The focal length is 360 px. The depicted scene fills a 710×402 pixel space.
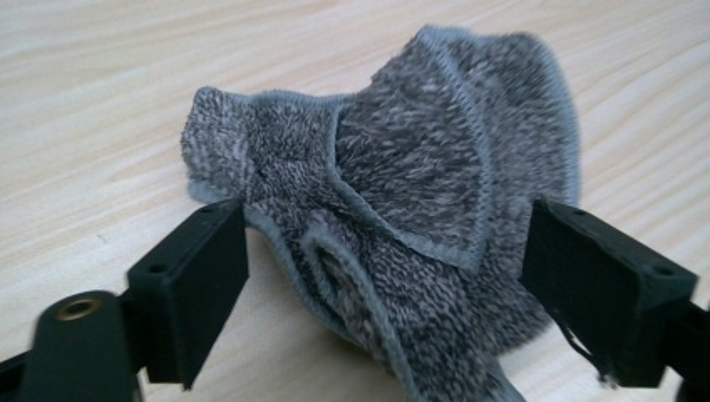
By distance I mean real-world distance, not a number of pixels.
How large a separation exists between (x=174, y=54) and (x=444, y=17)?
0.505 ft

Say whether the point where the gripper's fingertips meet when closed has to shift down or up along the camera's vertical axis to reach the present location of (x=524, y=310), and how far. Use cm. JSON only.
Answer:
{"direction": "down", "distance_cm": 2.4}

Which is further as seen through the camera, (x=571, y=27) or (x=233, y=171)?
(x=571, y=27)

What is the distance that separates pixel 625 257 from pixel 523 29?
0.190 metres

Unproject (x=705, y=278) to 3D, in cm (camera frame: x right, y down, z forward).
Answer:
(14.9, 3.3, 15.2)

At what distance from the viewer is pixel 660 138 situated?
183 millimetres

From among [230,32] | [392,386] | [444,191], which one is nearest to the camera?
[444,191]

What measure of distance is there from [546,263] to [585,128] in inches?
5.18

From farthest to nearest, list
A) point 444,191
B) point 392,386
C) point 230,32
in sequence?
point 230,32
point 392,386
point 444,191

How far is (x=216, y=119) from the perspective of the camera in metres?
0.126

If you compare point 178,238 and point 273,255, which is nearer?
point 178,238

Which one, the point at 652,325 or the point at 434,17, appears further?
the point at 434,17

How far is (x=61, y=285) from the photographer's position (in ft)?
0.457

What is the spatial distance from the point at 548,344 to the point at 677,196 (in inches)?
3.95

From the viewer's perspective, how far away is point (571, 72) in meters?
0.200

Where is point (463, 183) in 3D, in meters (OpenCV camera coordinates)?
(0.031, -0.005, 0.101)

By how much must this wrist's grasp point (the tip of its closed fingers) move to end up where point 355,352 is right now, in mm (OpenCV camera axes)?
(-10, 50, 22)

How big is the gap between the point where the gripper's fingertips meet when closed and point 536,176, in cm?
4.9

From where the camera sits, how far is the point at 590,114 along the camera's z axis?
188mm

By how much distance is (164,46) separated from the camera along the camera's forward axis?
194 millimetres

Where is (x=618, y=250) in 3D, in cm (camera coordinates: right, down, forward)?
(5.1, 1.0, 7.0)

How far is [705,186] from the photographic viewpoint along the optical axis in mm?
172

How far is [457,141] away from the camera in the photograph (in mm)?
108

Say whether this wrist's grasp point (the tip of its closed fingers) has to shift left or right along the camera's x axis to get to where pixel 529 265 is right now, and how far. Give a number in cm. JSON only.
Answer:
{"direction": "right", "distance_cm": 3.5}

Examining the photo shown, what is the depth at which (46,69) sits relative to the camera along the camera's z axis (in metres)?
0.184

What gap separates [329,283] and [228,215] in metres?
0.031
